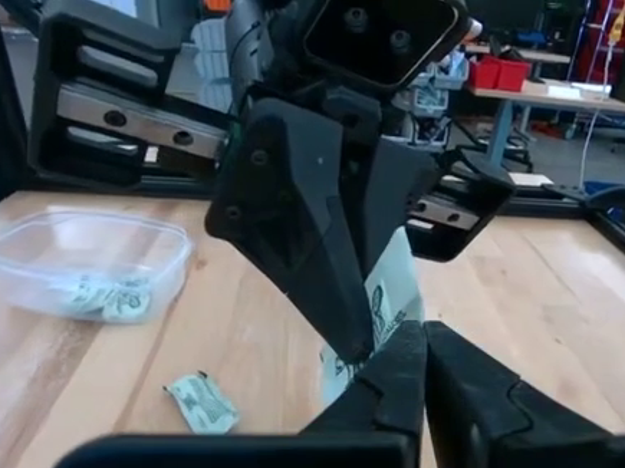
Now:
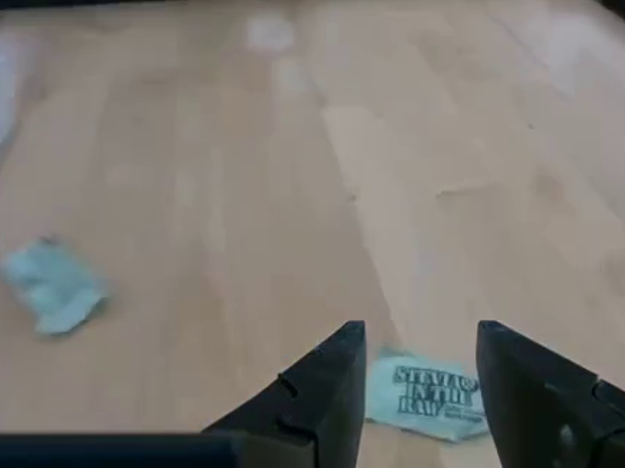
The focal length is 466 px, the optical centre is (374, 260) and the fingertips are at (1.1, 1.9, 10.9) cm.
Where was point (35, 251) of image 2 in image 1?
[193, 380]
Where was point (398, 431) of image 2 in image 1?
out of view
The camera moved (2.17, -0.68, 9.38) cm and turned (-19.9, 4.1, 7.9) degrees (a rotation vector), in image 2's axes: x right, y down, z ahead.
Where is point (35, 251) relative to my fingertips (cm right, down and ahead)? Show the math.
Match in image 1: (193, 380)
Lens distortion: small
With the camera's turn undone = (193, 380) rotated by (19.9, -4.1, -7.9) degrees = (168, 243)
Disparity in x = 168 − 35 = 133 px
Pixels from centre = 168 − 374 = -206 px
Depth = (focal length × move right − pixels from centre × move ahead) / disparity = (466 × 2.17 − (-206) × 9.38) / 133 = (1011.22 − (-1932.28)) / 133 = 2943.5 / 133 = 22.1 cm
Right of the camera ≈ -16.3 cm
Down from the camera ≈ -0.4 cm
Offset = (right, down, depth) − fingertips = (-16.3, -0.4, 22.1) − (1.1, 1.9, 10.9) = (-17.4, -2.3, 11.2) cm
Would the fingertips close on that exact spot? no
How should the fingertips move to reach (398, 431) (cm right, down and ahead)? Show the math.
Match in image 1: out of view, so can't triangulate
Depth by eye ≈ 17.3 cm
Right of the camera = (x − centre x) × depth / focal length = (398 − 374) × 17.3 / 466 = 0.9 cm
Down from the camera = (y − centre y) × depth / focal length = (431 − 260) × 17.3 / 466 = 6.3 cm
Offset = (right, down, depth) − fingertips = (0.9, 6.3, 17.3) − (1.1, 1.9, 10.9) = (-0.2, 4.4, 6.4) cm
Would the fingertips close on that exact spot? no
